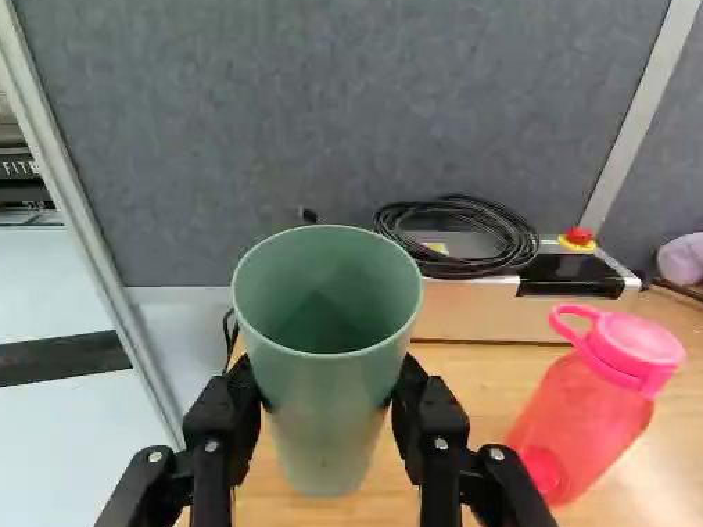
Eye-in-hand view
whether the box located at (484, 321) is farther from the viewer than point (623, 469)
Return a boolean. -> true
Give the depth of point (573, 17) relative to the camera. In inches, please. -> about 17.9 inches
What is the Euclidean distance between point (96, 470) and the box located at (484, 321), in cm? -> about 116.6 centimetres
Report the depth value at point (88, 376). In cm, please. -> about 115.8 centimetres
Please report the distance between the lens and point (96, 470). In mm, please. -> about 864 millimetres
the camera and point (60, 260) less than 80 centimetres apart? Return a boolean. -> false
